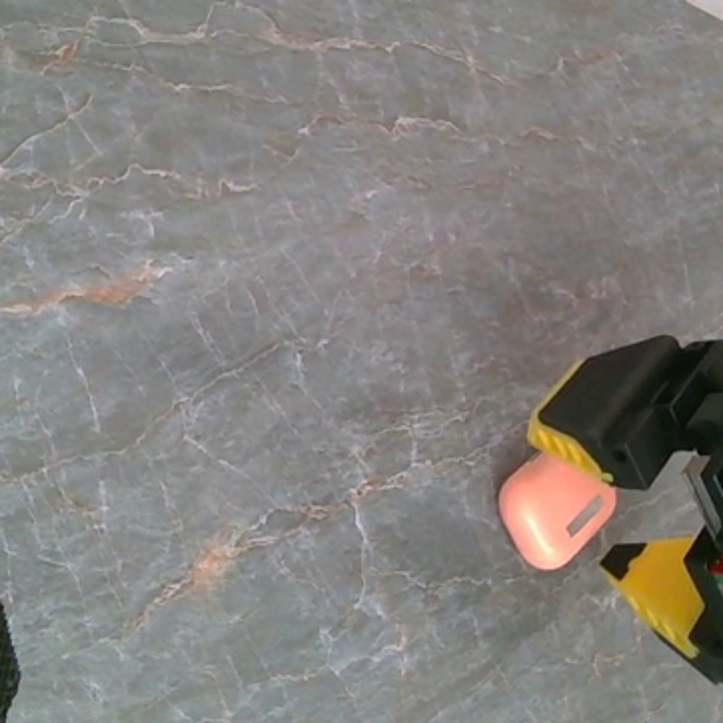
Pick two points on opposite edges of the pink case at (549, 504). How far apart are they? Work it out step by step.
Real size ≈ 4.4 cm
Endpoints: (517, 472), (587, 542)
Size in pixels = √((587 - 517)² + (542 - 472)²) = 99 px
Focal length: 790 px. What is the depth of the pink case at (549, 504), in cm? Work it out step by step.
Depth = focal length · real size / size in pixels = 790 · 4.4 / 99 = 35.1 cm
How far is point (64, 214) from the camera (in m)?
0.267
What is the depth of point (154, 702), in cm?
25.2
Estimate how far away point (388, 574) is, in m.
0.308
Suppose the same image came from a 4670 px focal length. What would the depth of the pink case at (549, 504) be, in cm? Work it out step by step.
Depth = focal length · real size / size in pixels = 4670 · 4.4 / 99 = 207.6 cm
